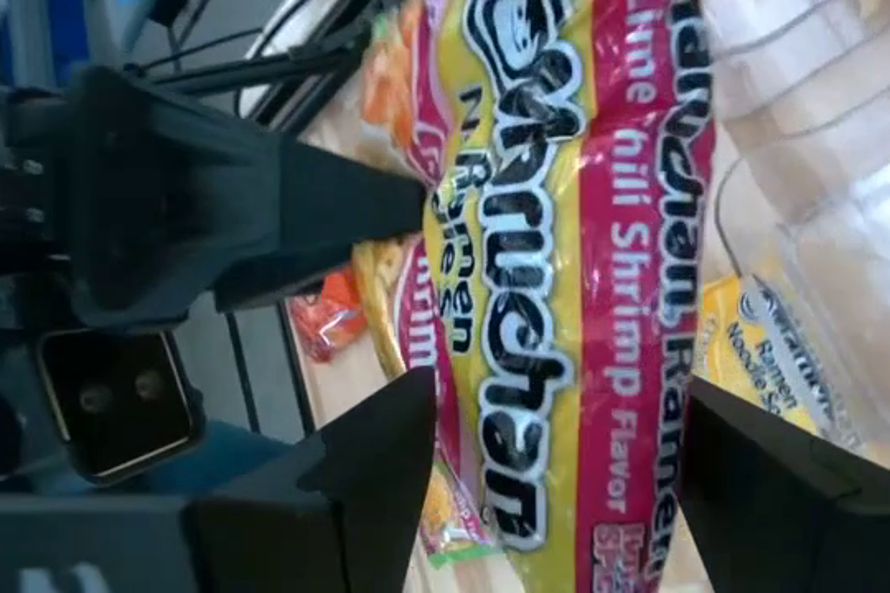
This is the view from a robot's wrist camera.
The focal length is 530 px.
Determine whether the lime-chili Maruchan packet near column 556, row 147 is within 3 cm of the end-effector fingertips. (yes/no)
no
